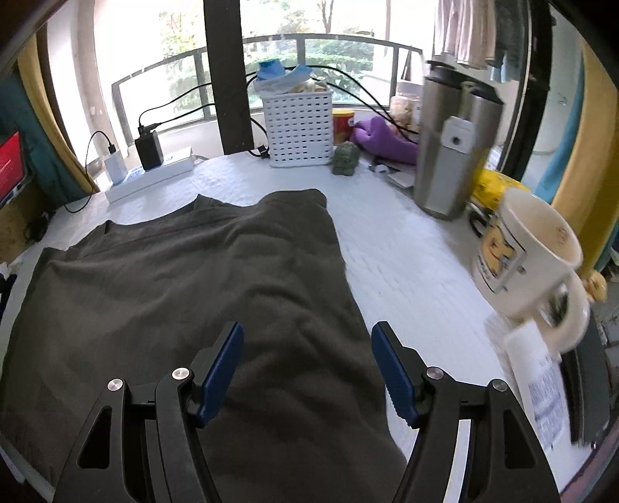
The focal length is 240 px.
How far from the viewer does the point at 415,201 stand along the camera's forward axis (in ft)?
0.838

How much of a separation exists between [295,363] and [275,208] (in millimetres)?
154

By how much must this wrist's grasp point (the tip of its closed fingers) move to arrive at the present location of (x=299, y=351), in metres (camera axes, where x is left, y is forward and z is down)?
(0.007, 0.012, 0.018)

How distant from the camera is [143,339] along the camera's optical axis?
13.8cm

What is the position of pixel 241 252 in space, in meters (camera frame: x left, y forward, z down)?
(0.057, 0.201, -0.010)

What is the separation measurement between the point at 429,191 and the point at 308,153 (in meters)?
0.184

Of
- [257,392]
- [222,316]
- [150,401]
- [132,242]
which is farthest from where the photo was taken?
[132,242]

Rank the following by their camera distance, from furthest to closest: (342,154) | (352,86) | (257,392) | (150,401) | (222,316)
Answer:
(352,86)
(342,154)
(222,316)
(257,392)
(150,401)

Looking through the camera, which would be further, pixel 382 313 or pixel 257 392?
pixel 382 313

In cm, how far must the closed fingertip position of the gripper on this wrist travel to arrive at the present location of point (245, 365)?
4.7

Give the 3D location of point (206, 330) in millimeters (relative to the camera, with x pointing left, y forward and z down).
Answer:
(72, 153, 47)

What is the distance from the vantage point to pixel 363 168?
0.320m

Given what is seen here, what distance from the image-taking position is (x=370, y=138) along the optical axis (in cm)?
29.0

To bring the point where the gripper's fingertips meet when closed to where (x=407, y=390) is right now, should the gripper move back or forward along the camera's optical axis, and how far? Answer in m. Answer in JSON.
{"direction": "back", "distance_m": 0.062}

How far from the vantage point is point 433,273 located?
0.190 metres

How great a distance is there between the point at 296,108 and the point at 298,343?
0.281 m

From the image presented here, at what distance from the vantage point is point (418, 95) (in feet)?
0.852

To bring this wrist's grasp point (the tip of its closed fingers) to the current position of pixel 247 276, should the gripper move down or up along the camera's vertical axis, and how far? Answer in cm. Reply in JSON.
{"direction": "up", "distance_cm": 2.7}

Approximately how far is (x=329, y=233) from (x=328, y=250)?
0.86 inches

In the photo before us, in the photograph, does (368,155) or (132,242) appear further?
(368,155)

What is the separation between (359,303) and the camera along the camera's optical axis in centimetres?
17.6

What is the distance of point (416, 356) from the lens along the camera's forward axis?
3.25 inches

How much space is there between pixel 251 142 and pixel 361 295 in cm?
39.4

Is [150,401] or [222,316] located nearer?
[150,401]

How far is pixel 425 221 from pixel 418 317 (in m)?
0.123

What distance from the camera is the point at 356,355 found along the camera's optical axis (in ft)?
0.457

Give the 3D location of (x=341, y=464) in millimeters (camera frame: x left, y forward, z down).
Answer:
(-18, 97, 111)
